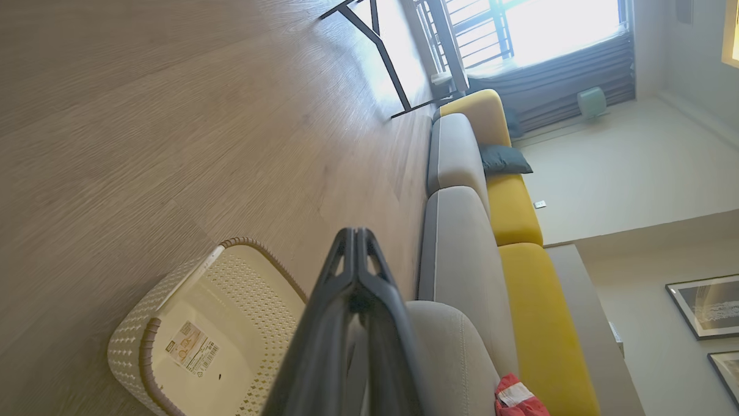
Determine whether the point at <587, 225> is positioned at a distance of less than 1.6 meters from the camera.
nope
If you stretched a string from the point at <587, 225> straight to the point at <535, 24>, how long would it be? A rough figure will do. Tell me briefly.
Best guess: 2.2 meters.
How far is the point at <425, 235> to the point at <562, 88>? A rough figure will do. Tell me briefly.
About 2.8 meters, straight-line.
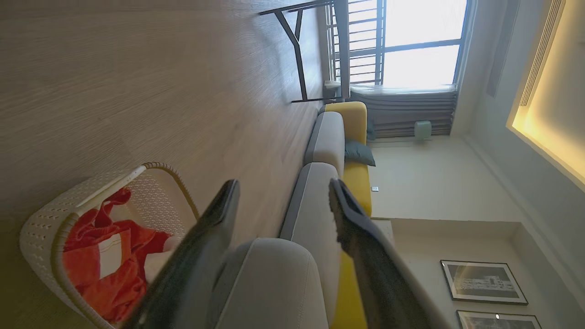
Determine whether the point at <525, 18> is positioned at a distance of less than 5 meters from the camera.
yep
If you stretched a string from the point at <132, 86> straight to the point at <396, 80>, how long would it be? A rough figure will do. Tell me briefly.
Best guess: 3.8 meters.
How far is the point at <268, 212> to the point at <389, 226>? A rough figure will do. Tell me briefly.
About 1.7 meters, straight-line.
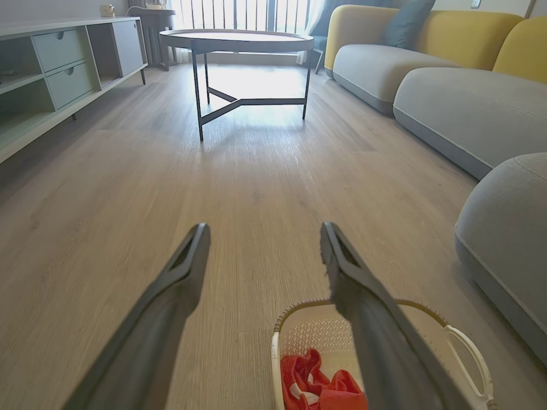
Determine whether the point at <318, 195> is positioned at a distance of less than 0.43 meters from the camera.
nope
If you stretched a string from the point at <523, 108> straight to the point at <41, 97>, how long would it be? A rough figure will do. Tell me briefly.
Best guess: 1.9 meters.
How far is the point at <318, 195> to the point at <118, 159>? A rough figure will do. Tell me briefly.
About 0.9 meters, straight-line.
